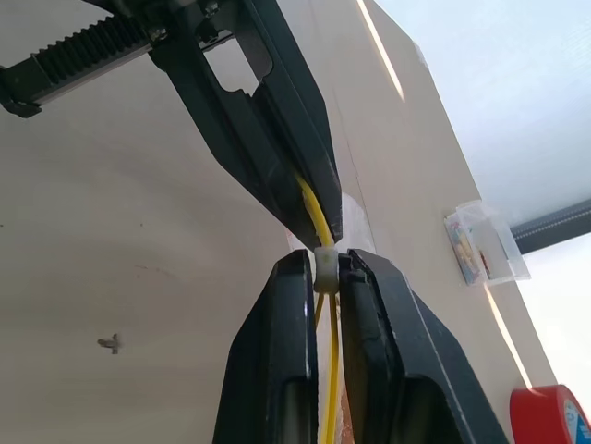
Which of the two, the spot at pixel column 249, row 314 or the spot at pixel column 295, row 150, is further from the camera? The spot at pixel column 295, row 150
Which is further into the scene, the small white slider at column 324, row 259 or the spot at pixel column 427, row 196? The spot at pixel column 427, row 196
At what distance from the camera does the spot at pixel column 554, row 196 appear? 80.7 cm
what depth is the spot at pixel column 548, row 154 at 82.3 cm
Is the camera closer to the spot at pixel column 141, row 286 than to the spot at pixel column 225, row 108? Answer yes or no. No
